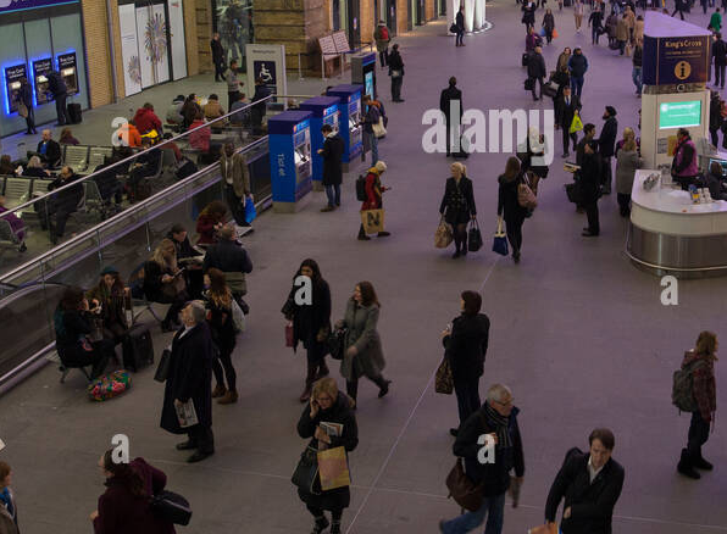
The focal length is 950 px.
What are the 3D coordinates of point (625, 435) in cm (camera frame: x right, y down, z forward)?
(241, 155, 861)

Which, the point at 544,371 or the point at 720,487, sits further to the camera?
the point at 544,371

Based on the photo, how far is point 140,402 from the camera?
10.1 meters

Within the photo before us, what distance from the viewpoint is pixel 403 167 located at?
19.3 metres

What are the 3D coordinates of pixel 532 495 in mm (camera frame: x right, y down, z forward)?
(1418, 1890, 7910)

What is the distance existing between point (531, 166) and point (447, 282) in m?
4.32

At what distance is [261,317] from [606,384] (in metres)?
4.48

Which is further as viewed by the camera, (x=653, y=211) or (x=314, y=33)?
(x=314, y=33)

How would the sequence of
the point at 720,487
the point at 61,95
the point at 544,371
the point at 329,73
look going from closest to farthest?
1. the point at 720,487
2. the point at 544,371
3. the point at 61,95
4. the point at 329,73

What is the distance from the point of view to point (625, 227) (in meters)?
14.8

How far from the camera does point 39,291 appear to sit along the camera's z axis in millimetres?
11180

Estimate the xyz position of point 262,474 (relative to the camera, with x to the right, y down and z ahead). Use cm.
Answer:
(-83, 177, 848)

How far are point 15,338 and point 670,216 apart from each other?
8.15 meters

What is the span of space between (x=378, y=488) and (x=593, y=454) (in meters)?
2.64

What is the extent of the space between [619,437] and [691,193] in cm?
559

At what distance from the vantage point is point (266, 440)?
9046 millimetres

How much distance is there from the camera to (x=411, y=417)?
9.32m

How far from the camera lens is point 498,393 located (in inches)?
254

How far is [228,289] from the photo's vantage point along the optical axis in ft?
35.4

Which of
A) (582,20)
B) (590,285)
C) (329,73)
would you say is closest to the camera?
(590,285)

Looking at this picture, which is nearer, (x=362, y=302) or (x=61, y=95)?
(x=362, y=302)

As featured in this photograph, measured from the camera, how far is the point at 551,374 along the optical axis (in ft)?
32.6

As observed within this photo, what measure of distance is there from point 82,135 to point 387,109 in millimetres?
7618
